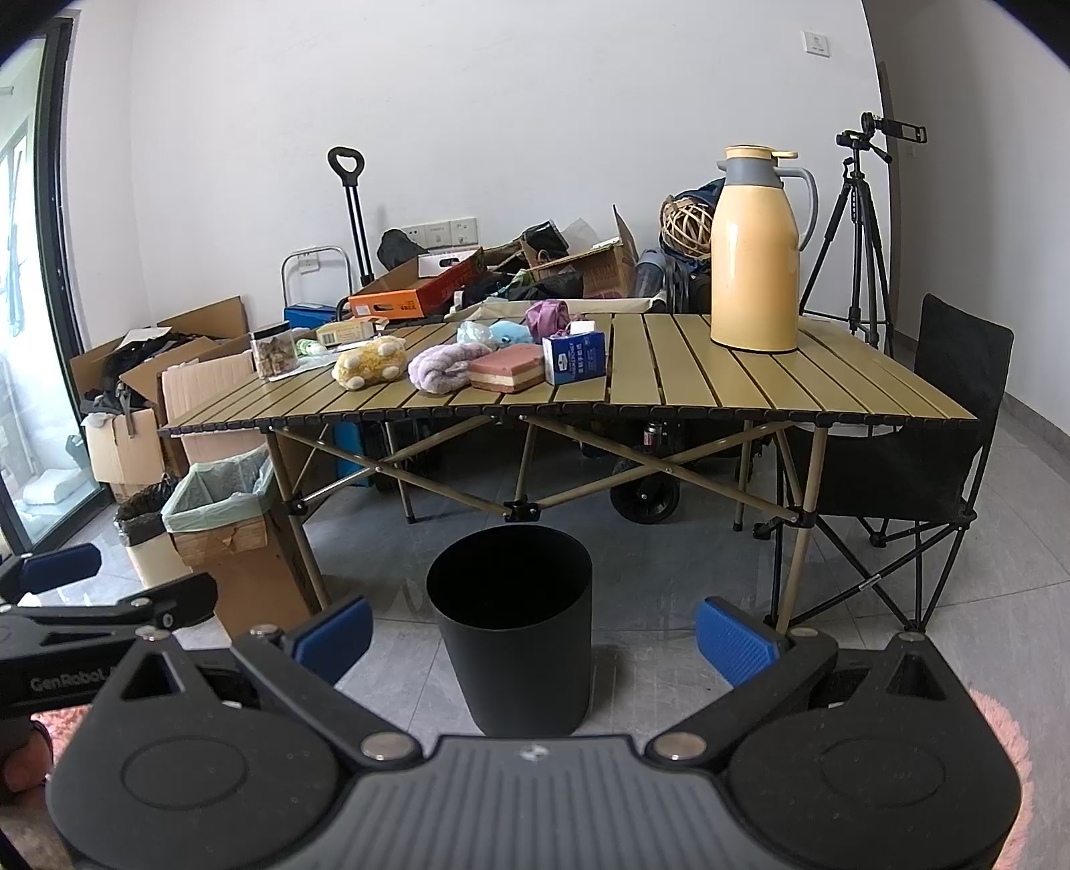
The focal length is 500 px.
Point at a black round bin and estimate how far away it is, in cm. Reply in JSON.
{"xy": [510, 590], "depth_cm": 76.1}
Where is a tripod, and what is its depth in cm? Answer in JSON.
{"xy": [856, 189], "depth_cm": 95.1}
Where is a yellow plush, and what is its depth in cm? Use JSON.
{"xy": [380, 361], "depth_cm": 64.1}
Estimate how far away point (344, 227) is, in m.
1.466
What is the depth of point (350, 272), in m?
1.522
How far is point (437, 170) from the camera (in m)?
1.354
